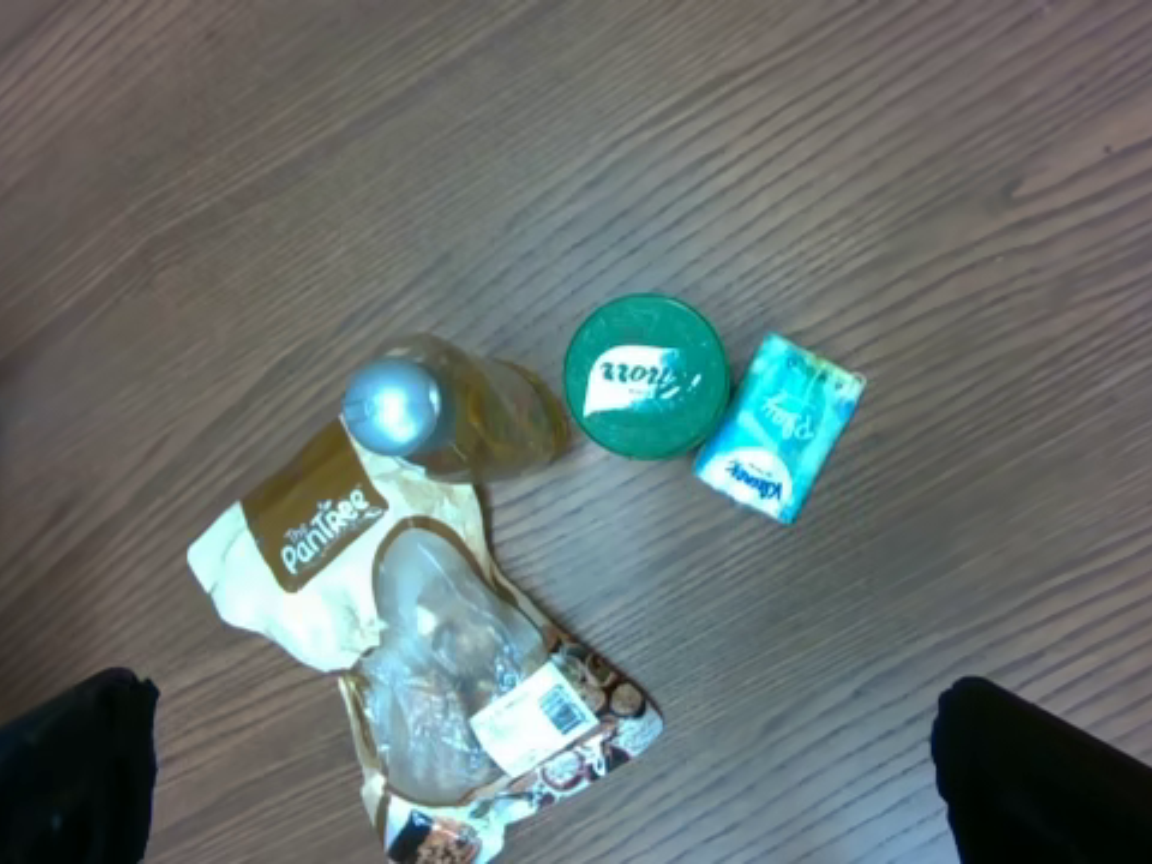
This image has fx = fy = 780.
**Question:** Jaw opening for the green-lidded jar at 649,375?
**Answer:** around 6.3 cm

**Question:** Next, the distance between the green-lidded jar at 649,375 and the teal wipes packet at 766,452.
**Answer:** around 8.5 cm

